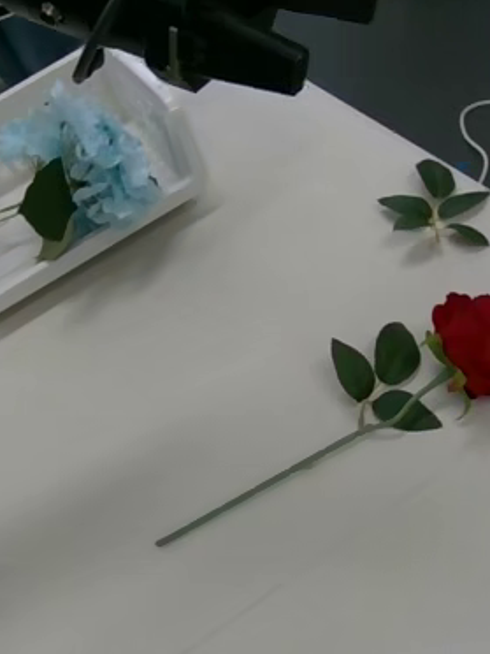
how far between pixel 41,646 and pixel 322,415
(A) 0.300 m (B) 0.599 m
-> A
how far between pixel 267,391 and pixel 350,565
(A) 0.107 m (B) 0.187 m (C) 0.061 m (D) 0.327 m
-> B
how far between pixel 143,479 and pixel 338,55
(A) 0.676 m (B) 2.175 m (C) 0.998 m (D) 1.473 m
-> B
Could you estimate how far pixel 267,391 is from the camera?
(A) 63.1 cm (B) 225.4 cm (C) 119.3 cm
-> A
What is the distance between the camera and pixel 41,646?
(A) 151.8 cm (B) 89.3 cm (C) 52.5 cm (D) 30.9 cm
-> C
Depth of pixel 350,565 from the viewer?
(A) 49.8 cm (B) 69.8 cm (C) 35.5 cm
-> A
